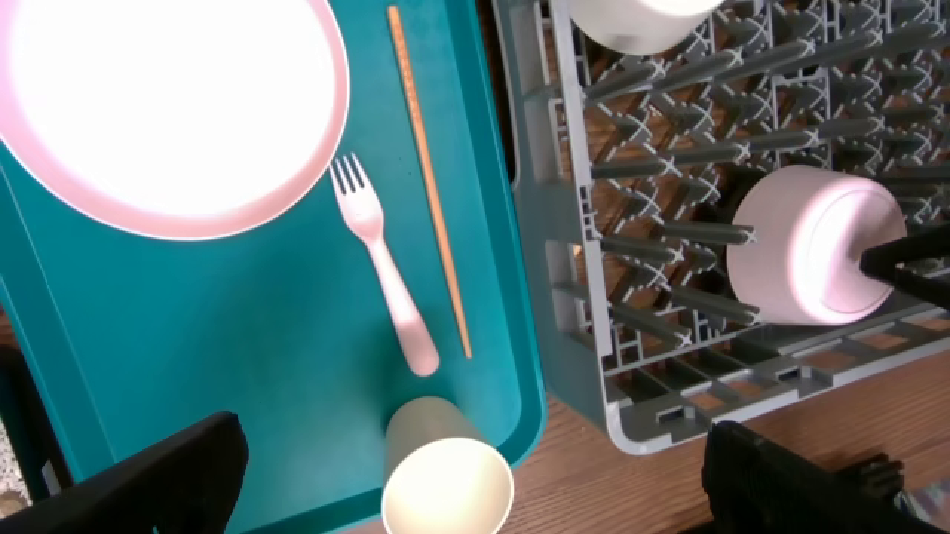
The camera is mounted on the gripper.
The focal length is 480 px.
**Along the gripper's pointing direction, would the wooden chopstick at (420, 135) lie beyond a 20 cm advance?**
yes

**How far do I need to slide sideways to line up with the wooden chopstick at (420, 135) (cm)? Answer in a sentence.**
With respect to the gripper tips, the lateral displacement of the wooden chopstick at (420, 135) is 3.7 cm to the left.

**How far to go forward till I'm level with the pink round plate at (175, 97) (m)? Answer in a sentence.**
Depth-wise, along the approach, the pink round plate at (175, 97) lies in front of the fingers by 0.224 m.

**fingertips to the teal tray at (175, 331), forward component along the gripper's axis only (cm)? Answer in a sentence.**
Along the tool axis, the teal tray at (175, 331) sits beyond the tool tip by 18.3 cm.

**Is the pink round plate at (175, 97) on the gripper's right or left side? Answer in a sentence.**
To reach the pink round plate at (175, 97), the hand has to go left.

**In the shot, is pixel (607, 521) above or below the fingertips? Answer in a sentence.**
Pixel (607, 521) appears below the fingertips in the shot.

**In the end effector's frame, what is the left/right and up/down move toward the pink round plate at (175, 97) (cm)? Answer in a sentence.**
Aligning the claw with the pink round plate at (175, 97) in the tool frame takes 17.6 cm to the left and 3.9 cm up.

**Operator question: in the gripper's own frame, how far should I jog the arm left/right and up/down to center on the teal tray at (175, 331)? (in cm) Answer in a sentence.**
Aligning the claw with the teal tray at (175, 331) in gripper coordinates takes 19.0 cm to the left and 9.8 cm down.

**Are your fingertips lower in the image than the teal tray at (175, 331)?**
Yes.

